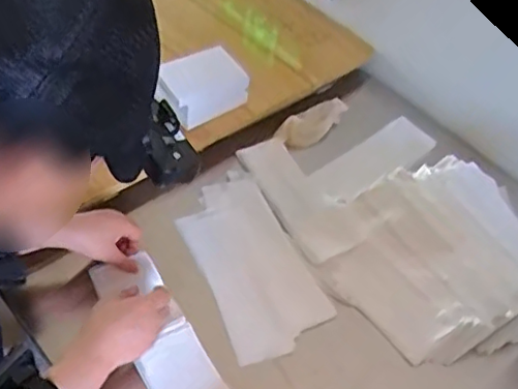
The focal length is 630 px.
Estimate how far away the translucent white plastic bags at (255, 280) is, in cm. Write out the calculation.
Edge pixels: (203, 186), (293, 350)
Real size ≈ 27.2 cm
Size in pixels = √((293 - 203)² + (350 - 186)²) = 187 px
Distance from the camera = focal length · real size / size in pixels = 630 · 27.2 / 187 = 91.6 cm
